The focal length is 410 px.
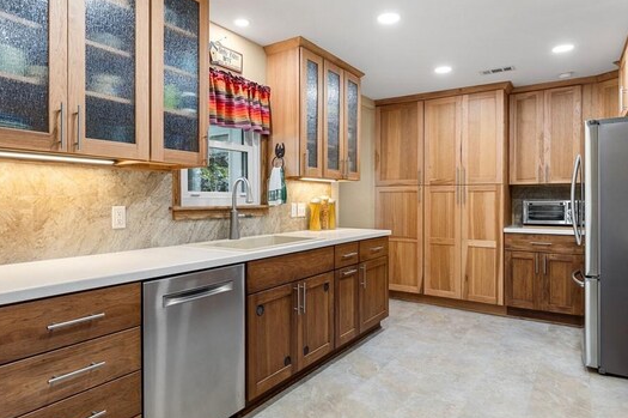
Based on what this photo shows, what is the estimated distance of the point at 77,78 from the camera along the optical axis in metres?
1.68

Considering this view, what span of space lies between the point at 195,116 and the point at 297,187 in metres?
1.52

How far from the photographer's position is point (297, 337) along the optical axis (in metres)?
2.56

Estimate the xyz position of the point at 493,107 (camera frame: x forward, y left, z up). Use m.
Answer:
(4.41, -1.91, 1.09)

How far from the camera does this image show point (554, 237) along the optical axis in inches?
159

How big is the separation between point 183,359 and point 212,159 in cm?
151

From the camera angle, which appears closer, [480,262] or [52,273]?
[52,273]

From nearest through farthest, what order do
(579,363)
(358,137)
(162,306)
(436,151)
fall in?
(162,306) → (579,363) → (358,137) → (436,151)

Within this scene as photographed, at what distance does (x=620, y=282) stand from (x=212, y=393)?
107 inches

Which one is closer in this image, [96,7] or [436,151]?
[96,7]

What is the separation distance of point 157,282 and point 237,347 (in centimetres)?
64

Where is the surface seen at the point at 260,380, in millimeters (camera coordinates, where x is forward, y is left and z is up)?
(2269, 301, -951)

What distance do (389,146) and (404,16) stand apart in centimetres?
237

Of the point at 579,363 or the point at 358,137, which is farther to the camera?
the point at 358,137

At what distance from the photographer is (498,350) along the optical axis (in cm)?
335

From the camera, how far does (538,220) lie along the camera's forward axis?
4.51 metres

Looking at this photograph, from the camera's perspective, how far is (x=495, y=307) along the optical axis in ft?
14.6

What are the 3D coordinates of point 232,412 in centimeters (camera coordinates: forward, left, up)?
(209, 42, -104)

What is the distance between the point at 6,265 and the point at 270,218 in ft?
6.13

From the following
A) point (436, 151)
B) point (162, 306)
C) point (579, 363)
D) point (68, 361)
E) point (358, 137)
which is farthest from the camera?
point (436, 151)

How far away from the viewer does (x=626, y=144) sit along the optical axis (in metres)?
2.75

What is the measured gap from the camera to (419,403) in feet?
8.01

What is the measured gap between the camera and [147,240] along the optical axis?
2.37 meters
